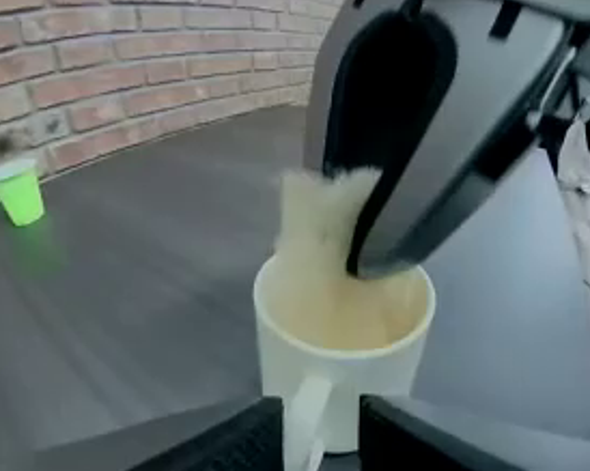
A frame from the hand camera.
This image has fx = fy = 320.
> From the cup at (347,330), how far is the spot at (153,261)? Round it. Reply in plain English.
From the cup at (347,330) to the spot at (153,261) it is 26 centimeters.
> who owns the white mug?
Can't tell who owns the mug from the photo.
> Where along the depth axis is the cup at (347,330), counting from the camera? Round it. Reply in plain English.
From where the picture was taken, the cup at (347,330) is about 15 centimeters away.
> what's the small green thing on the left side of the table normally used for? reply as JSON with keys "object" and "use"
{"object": "green cup", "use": "holding drinks"}
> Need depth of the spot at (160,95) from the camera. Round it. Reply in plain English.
In camera coordinates, the spot at (160,95) has a depth of 73 centimeters.
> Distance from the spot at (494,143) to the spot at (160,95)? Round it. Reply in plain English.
The spot at (494,143) lies at a distance from the spot at (160,95) of about 81 centimeters.
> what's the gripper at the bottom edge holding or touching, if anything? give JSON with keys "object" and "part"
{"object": "white mug", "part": "handle"}
